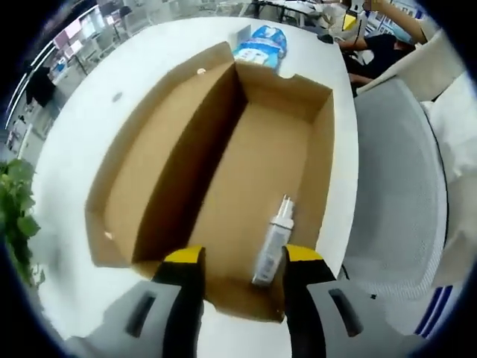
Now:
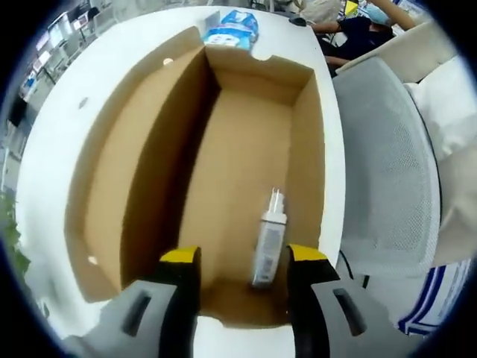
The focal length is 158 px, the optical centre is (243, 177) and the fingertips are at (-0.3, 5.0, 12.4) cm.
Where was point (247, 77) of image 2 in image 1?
[273, 92]
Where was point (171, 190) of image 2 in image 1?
[192, 188]
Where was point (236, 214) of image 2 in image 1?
[248, 215]
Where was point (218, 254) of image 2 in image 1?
[226, 250]
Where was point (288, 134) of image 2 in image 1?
[305, 149]
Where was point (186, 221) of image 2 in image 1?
[202, 215]
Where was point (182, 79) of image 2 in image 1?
[213, 91]
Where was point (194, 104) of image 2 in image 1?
[222, 114]
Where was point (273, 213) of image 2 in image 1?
[282, 218]
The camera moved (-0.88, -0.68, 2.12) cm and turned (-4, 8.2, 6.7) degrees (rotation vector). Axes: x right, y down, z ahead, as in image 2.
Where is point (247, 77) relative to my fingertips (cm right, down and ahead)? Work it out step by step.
Match in image 1: (273, 92)
Lens distortion: too large to triangulate
Depth ≈ 19.8 cm
Right of the camera ≈ 0.6 cm
Down from the camera ≈ -14.7 cm
From the fingertips = (right, down, depth) − fingertips = (0.6, -14.7, 19.8) − (-0.3, 5.0, 12.4) = (0.9, -19.7, 7.4) cm
Between the fingers? no
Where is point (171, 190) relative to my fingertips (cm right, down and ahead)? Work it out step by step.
Match in image 1: (192, 188)
Lens distortion: small
Without the rotation = (192, 188) rotated by (4, -8.2, -6.7) degrees = (167, 185)
Parallax in y = 185 − 190 = -5 px, too small to triangulate
Depth ≈ 17.2 cm
Right of the camera ≈ -8.6 cm
Down from the camera ≈ 1.5 cm
From the fingertips = (right, down, depth) − fingertips = (-8.6, 1.5, 17.2) − (-0.3, 5.0, 12.4) = (-8.3, -3.5, 4.8) cm
Between the fingers? no
